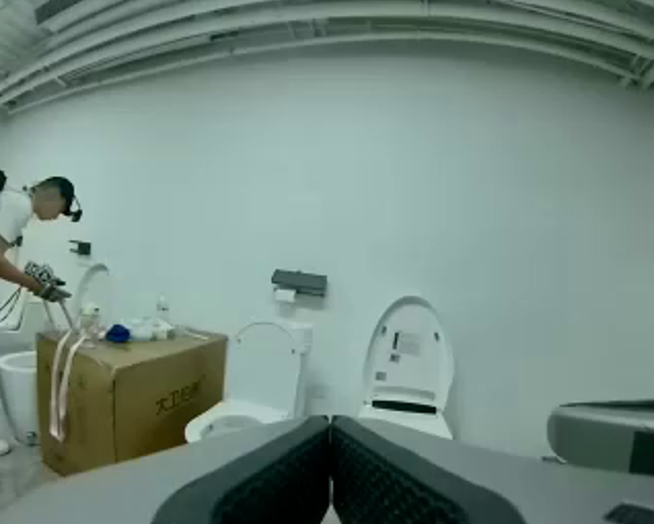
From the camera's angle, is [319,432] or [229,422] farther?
[229,422]

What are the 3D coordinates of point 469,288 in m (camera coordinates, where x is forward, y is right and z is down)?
(1.520, 0.738, 0.139)

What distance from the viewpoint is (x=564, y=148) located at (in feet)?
4.812

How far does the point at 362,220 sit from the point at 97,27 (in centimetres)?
234.0

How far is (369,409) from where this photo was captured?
1.317 m

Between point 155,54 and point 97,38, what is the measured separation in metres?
0.467

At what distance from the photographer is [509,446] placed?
1.396m

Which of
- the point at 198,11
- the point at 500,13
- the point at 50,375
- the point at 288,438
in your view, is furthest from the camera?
the point at 198,11

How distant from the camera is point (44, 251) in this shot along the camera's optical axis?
2.158 meters

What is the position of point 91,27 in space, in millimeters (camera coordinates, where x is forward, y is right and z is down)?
(1569, -1676, -1676)

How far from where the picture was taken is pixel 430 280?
1563mm

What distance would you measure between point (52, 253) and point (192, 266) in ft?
5.028

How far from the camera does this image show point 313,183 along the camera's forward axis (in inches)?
67.85

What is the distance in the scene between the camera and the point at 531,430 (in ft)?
4.530

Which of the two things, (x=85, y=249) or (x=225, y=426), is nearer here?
(x=225, y=426)

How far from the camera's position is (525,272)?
1.467 metres

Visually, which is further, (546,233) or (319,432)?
(546,233)

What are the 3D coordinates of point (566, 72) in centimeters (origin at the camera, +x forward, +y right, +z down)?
(148.9, 151.2, -119.2)

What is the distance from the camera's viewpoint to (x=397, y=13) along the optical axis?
1.415 meters

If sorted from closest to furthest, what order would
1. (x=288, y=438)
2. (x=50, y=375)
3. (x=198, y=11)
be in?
(x=288, y=438) → (x=50, y=375) → (x=198, y=11)

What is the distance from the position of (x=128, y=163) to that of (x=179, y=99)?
60.7 centimetres

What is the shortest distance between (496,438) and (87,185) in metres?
3.316

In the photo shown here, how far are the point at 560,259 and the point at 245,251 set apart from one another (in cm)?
174.9
